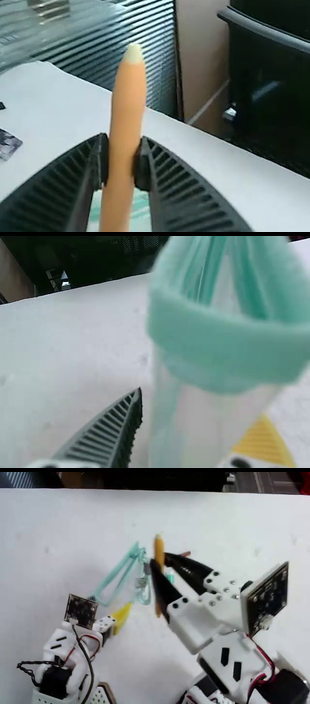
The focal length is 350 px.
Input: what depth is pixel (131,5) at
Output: 1129 mm
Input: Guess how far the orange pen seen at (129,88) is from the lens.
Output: 128 mm
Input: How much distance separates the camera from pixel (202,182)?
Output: 110 mm
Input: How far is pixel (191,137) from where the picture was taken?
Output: 641 mm
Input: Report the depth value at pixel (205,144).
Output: 628 mm
